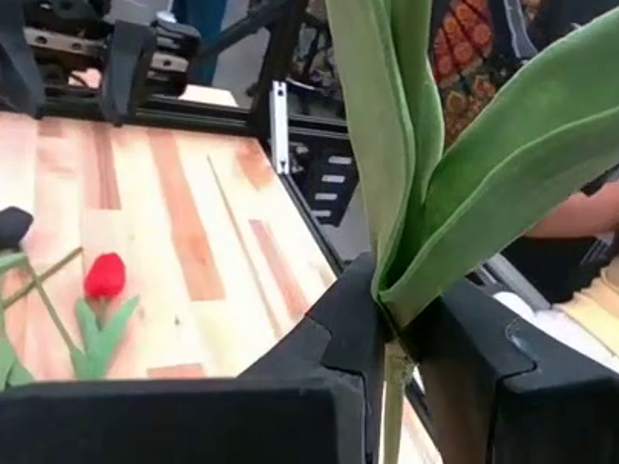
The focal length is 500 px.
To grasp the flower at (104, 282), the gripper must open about 33 millimeters.
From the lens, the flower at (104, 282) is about 448 millimeters away.
